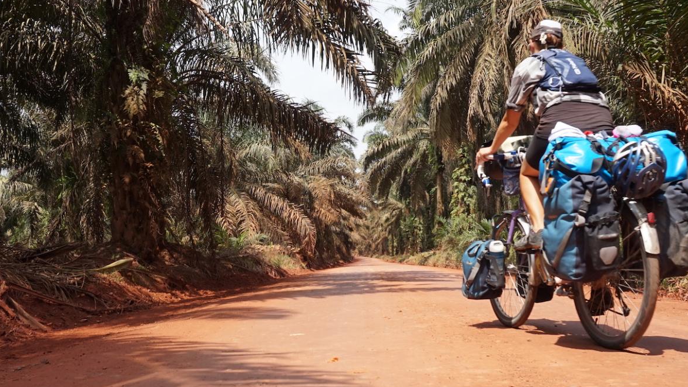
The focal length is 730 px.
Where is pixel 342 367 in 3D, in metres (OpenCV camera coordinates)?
(-0.01, 0.92, 3.83)

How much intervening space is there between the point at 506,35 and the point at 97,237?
1130 centimetres

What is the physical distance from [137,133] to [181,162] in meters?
1.69

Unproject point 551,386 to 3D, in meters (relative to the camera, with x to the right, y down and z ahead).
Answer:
(0.92, 0.86, 3.33)

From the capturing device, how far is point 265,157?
1196 inches

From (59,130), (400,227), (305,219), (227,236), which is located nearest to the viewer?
(59,130)

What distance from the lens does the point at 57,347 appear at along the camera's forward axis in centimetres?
547

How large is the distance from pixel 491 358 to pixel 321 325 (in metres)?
2.13

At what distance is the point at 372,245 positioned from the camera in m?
78.0

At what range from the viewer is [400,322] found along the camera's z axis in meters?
5.80

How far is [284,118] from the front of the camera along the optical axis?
1313 cm

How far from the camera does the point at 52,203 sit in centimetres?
2244

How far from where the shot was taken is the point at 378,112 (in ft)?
128

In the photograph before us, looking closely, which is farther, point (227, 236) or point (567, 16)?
point (227, 236)

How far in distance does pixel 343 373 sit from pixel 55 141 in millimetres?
16717

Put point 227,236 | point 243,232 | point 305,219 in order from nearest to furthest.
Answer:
point 227,236
point 243,232
point 305,219

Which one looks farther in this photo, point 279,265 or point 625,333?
point 279,265

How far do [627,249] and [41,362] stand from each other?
3.69 m

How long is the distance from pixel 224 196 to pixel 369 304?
23.7ft

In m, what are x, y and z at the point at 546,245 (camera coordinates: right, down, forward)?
(1.17, 0.31, 4.39)

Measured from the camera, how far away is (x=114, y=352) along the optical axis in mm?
4729

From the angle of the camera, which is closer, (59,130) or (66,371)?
(66,371)

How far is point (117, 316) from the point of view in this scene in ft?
26.4
